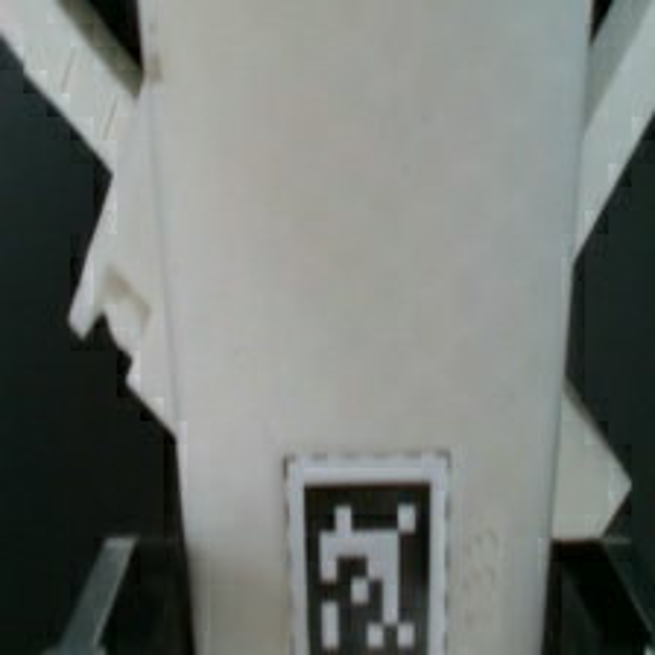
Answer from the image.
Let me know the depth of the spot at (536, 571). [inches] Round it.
approx. 3in
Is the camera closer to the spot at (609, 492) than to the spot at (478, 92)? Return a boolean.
false
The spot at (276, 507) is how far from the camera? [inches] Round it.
approx. 3in
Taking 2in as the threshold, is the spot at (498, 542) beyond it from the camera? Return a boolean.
true
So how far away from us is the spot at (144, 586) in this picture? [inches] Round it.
approx. 3in
